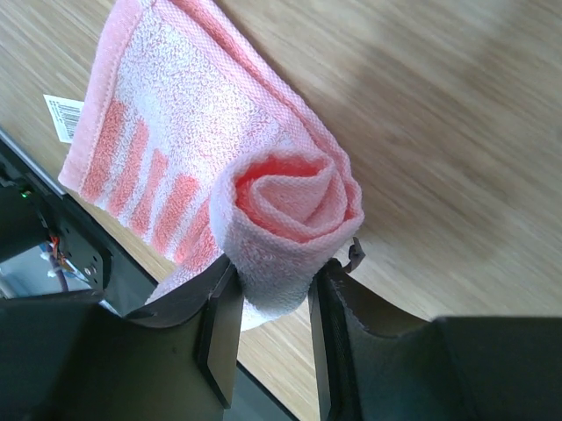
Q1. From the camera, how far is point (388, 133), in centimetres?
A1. 11.9

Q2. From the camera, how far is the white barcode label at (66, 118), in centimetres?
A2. 24.4

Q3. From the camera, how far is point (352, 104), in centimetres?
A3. 12.2

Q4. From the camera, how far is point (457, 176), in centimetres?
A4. 11.3

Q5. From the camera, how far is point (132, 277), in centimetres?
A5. 30.1

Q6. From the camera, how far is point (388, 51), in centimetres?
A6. 10.7

